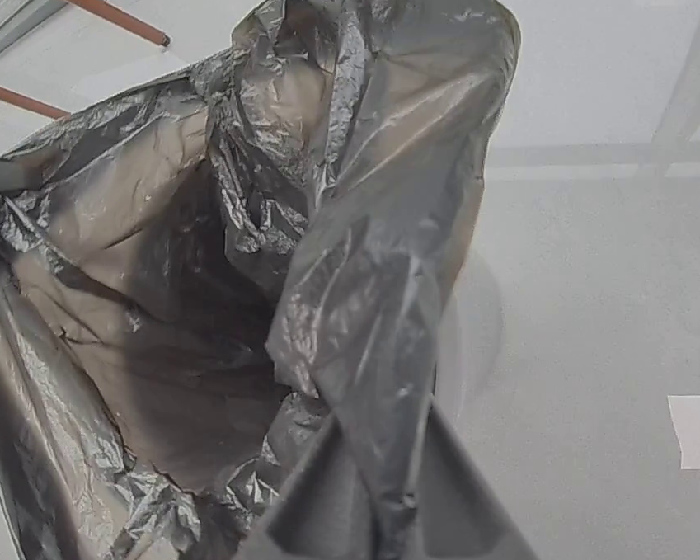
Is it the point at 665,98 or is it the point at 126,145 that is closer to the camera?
the point at 126,145

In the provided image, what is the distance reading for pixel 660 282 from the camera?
12.38 inches

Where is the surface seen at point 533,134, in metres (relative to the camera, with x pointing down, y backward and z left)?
(-0.130, -0.361, -0.172)

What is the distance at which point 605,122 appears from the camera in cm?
32.8

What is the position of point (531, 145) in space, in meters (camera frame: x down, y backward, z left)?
(-0.120, -0.364, -0.169)

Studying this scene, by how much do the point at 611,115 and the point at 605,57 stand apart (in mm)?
59

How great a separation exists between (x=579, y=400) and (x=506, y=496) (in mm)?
113

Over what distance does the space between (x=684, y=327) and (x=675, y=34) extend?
0.266 metres

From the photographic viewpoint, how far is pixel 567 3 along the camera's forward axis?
1.092 ft

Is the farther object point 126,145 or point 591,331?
point 591,331

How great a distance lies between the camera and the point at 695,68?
0.912 ft

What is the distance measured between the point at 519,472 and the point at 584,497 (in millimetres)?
63

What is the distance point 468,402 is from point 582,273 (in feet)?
0.517

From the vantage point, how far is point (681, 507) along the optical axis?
0.978 ft

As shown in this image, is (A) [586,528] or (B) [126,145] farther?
(A) [586,528]

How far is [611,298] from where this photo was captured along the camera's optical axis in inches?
13.21

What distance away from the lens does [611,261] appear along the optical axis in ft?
1.099

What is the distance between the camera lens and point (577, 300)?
1.148 feet

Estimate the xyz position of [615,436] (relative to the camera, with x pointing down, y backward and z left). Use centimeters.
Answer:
(14.6, -33.2, -22.3)

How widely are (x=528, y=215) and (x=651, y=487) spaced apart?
0.268 m

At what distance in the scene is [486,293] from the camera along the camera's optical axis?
1.277 feet
